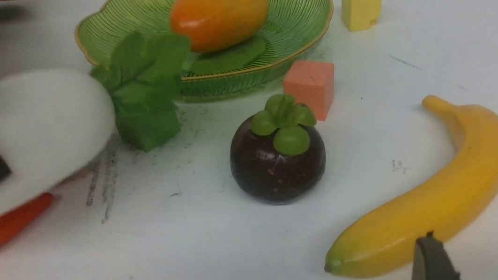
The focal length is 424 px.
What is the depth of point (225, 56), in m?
0.440
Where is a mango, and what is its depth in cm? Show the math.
Pixel: (218, 17)
Edge pixels: (170, 21), (266, 21)
Size in pixels = 266 − 170 = 96 px
Physical size ≈ 10.3 cm
Depth = focal length × physical size ÷ size in pixels = 424 × 10.3 ÷ 96 = 45.5 cm
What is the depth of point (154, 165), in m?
0.325
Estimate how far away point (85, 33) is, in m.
0.411
